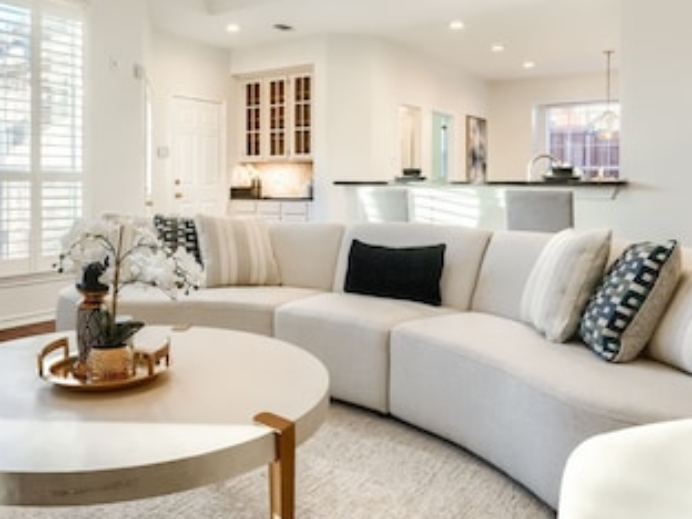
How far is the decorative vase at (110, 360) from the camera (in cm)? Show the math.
Edge pixels: (85, 362), (134, 362)
Physical size ≈ 14.5 cm
Size in pixels = 134 - 85 = 49 px
Focal length ≈ 630 px
Depth = focal length × physical size / size in pixels = 630 × 14.5 / 49 = 186.4 cm
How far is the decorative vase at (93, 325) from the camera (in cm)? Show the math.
Edge pixels: (84, 289), (84, 372)
Physical size ≈ 25.5 cm
Size in pixels = 372 - 289 = 83 px
Depth = focal length × physical size / size in pixels = 630 × 25.5 / 83 = 193.6 cm
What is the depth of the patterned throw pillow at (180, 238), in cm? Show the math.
Edge pixels: (155, 215), (201, 263)
Physical size ≈ 41.2 cm
Size in pixels = √((201 - 155)² + (263 - 215)²) = 66 px
Depth = focal length × physical size / size in pixels = 630 × 41.2 / 66 = 393.3 cm
